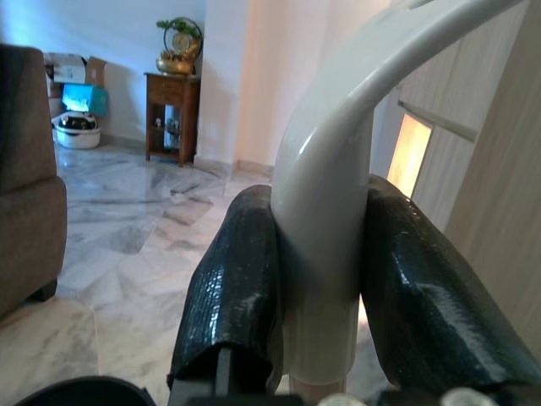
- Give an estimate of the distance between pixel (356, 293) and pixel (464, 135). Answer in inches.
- 39.6 inches
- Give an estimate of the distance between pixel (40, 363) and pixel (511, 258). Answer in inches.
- 55.6 inches
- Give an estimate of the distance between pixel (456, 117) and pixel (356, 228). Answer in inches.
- 43.8 inches
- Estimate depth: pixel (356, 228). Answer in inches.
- 2.8 inches
